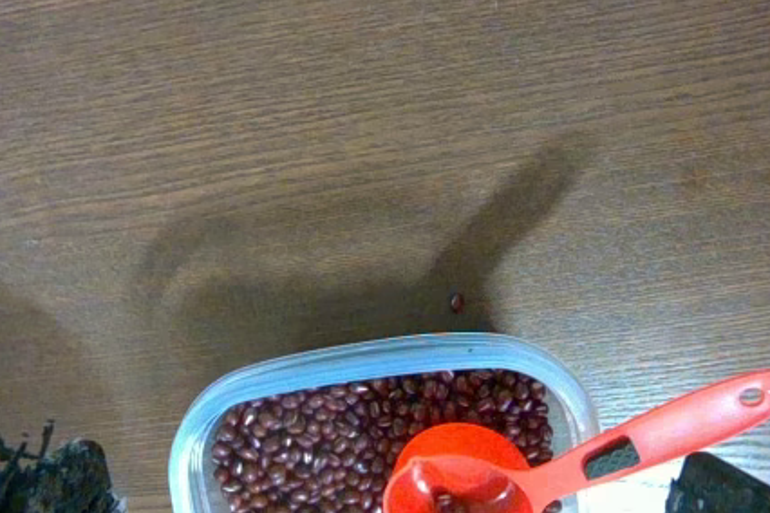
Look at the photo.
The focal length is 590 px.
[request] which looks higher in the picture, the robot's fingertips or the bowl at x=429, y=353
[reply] In the picture, the bowl at x=429, y=353 appears higher than the robot's fingertips.
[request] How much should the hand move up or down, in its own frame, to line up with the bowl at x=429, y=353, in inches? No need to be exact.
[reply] For the arm to point straight at the bowl at x=429, y=353, its up/down shift in the tool frame is 2 inches down.
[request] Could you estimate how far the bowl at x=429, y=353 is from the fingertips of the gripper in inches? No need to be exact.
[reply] The separation between the fingertips and the bowl measures 5 inches.
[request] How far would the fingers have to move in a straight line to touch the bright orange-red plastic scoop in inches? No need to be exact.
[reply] The gap from the gripper tips to the bright orange-red plastic scoop is around 6 inches.
